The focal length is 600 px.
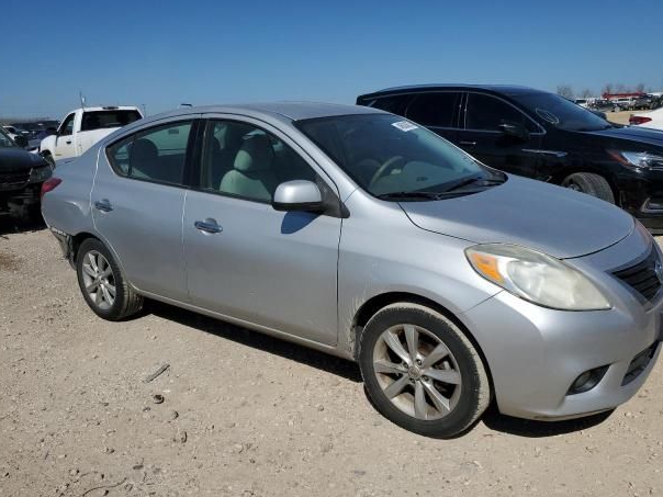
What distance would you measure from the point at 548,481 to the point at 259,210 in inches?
79.1

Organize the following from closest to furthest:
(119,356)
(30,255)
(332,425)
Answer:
(332,425), (119,356), (30,255)

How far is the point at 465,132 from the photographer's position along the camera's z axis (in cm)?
736

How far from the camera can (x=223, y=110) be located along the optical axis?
3.86 meters

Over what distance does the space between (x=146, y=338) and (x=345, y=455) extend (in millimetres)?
2099

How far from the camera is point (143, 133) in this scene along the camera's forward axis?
434 cm

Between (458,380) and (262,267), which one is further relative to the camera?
(262,267)

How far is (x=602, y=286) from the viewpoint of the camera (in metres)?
2.62

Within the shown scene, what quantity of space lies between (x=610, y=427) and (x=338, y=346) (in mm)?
1432

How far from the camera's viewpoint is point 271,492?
8.77ft

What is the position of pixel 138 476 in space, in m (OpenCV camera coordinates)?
(-0.90, 1.07, 2.83)

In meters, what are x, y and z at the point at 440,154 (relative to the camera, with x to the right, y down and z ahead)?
(0.71, -0.62, 3.94)

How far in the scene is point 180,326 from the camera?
15.1 feet

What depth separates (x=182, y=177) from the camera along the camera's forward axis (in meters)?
3.90

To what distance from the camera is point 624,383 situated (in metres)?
2.75

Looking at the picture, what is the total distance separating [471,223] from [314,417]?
4.40 ft

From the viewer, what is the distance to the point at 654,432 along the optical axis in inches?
115

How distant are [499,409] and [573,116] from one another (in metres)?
5.34

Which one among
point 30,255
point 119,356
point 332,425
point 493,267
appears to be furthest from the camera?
point 30,255

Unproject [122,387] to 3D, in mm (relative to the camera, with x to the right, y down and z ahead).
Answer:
(-1285, 857, 3716)

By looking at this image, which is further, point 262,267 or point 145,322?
point 145,322

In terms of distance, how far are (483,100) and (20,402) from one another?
5.93 meters

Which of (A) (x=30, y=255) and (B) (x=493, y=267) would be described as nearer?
(B) (x=493, y=267)
